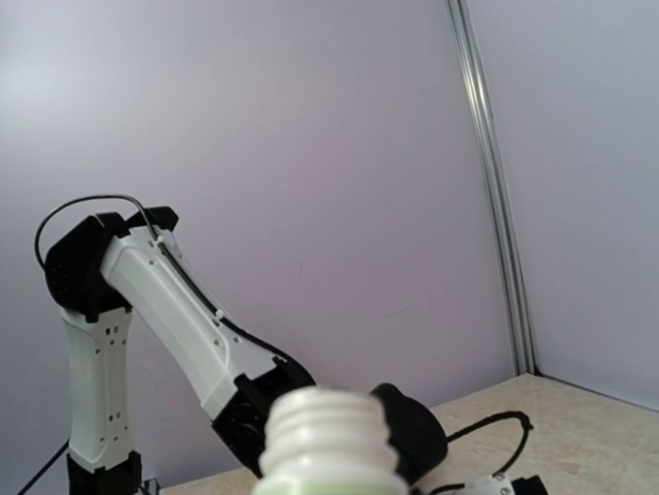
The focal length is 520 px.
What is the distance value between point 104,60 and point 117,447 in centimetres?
59.8

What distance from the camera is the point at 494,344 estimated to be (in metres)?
1.02

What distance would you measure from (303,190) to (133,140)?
0.970ft

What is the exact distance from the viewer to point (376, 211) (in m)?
0.94

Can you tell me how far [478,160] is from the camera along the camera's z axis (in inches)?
39.75

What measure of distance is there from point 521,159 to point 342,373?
1.679 ft

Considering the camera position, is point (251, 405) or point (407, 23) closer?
point (251, 405)

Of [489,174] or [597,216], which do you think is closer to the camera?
[597,216]

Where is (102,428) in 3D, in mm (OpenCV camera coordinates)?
(-239, 194, 525)

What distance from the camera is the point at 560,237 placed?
2.867 ft

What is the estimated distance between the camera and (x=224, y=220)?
2.820 ft

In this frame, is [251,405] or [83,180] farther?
[83,180]

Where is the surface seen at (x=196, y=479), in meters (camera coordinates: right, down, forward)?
(-0.219, 0.394, 0.842)

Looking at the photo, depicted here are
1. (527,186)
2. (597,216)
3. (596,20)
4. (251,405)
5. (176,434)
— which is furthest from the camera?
(527,186)

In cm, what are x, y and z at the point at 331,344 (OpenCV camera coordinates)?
(1.2, 17.0, 91.4)

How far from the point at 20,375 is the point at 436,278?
2.445ft

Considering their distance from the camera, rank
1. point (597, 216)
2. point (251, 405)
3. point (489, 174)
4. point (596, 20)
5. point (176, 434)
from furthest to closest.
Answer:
point (489, 174)
point (176, 434)
point (597, 216)
point (596, 20)
point (251, 405)

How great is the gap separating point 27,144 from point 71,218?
0.14m

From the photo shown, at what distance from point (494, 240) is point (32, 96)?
878 mm

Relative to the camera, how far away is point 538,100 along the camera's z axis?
85.6 centimetres

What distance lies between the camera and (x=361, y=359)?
93.1 cm

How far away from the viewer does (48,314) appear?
77.2cm

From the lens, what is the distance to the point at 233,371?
1.298 feet
